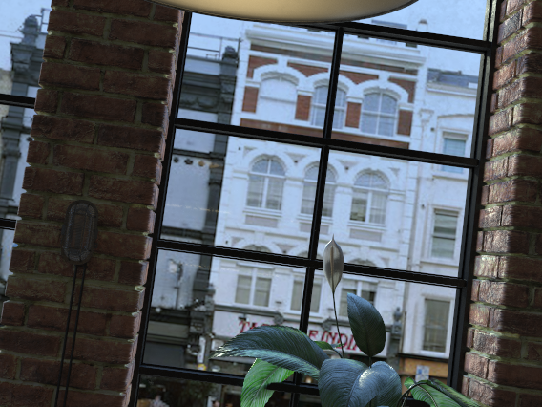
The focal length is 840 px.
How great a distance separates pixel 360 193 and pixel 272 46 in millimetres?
489

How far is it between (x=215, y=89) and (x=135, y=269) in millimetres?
614

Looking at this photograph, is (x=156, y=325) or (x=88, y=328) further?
(x=156, y=325)

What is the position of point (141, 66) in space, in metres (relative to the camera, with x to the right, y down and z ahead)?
(-0.32, -0.34, 2.06)

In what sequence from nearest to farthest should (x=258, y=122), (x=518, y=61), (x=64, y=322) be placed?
(x=64, y=322) < (x=518, y=61) < (x=258, y=122)

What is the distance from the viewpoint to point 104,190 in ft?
6.68

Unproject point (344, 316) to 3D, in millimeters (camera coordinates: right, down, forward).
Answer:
(206, 315, 2365)

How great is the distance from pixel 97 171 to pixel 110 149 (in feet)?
0.21

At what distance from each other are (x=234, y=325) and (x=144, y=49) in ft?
2.61

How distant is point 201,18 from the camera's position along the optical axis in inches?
93.7

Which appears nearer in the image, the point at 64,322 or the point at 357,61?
the point at 64,322

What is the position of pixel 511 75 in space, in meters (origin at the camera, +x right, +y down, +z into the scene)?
(0.64, -0.34, 2.25)

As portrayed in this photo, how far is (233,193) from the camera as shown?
2356 millimetres

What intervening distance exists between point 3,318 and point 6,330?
0.09 ft

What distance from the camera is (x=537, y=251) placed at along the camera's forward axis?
6.98ft

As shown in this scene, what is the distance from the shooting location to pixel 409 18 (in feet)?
7.99

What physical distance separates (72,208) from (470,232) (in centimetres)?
111

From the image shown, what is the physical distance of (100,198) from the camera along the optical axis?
2.03 metres

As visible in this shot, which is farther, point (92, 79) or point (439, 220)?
point (439, 220)

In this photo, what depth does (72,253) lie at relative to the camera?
1.97 m

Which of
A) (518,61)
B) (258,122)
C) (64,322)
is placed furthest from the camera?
(258,122)

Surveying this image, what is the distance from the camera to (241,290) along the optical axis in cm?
234

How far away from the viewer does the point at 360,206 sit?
2.39m
